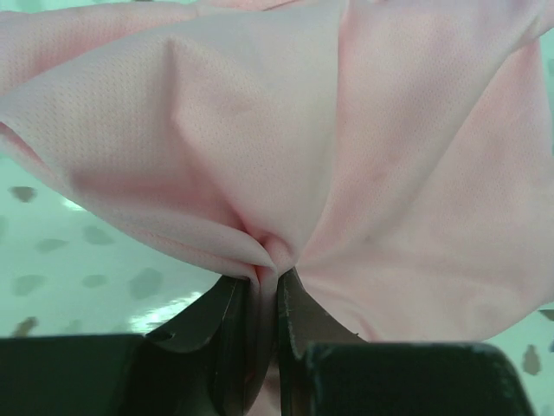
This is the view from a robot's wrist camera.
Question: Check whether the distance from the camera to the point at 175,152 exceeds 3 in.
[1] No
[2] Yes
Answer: [2] Yes

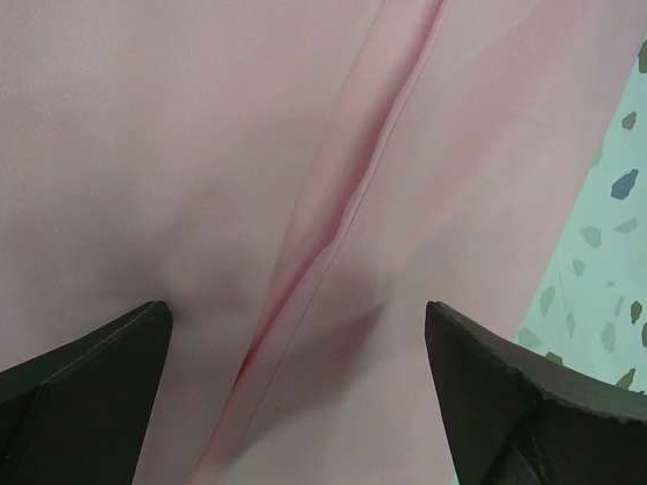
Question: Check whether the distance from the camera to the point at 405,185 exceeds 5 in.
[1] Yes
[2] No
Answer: [1] Yes

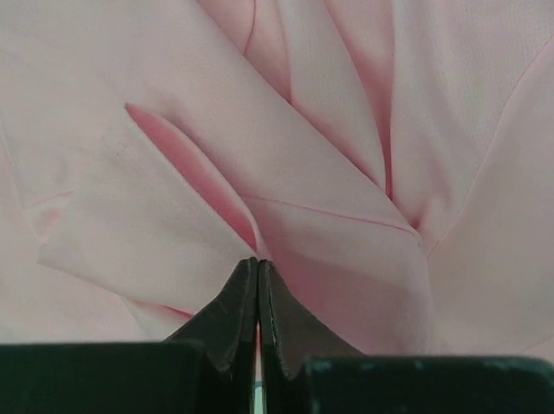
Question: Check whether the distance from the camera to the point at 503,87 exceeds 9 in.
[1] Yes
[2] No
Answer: [2] No

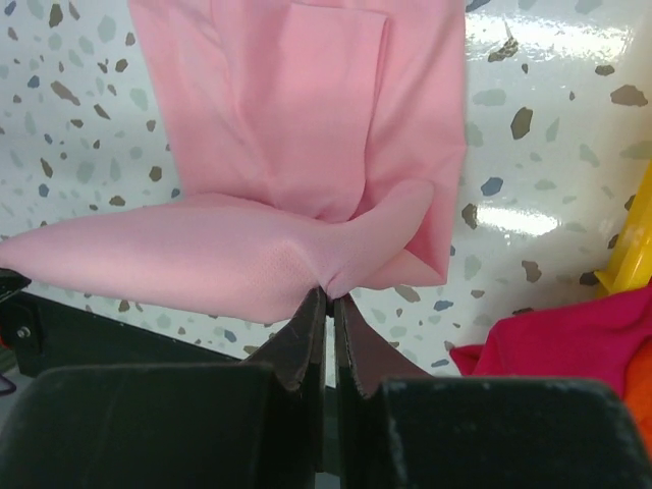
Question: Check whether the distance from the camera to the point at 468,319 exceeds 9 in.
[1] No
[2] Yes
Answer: [2] Yes

